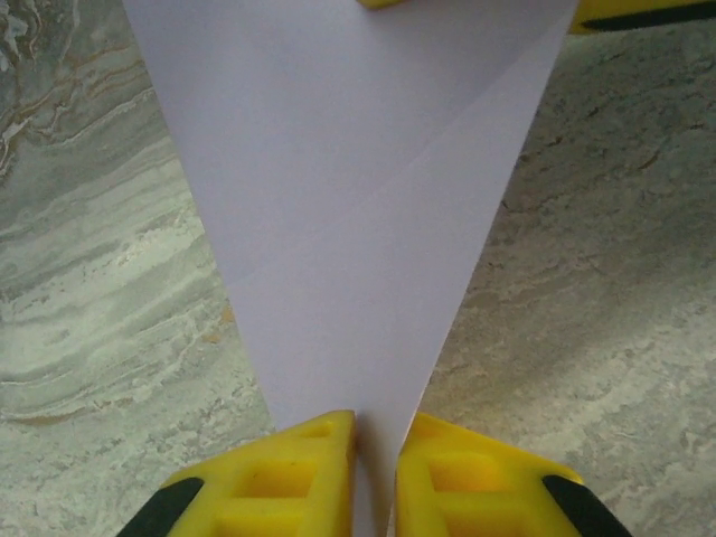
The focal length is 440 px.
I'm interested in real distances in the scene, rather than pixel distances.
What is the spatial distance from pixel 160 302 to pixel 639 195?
0.403ft

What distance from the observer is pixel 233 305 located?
0.379 feet

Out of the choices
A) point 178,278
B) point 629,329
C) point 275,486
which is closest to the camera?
point 275,486

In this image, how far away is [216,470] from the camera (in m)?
0.066

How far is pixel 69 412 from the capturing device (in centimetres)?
12.3

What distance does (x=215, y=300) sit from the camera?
117 mm

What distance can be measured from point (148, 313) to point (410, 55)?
0.320ft

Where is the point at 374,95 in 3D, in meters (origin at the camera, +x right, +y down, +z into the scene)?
(0.003, -0.043, 0.109)

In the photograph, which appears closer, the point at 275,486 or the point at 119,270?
the point at 275,486

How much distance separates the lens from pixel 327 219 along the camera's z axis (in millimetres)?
109

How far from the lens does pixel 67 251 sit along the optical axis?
4.98 inches

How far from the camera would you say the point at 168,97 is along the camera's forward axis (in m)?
0.123

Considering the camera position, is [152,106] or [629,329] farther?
[152,106]

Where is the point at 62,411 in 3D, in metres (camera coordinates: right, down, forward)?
(-0.086, 0.040, 0.123)

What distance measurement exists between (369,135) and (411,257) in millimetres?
32

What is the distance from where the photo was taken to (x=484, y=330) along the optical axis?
0.103 meters

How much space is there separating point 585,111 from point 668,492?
8.7cm

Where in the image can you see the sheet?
(336, 201)
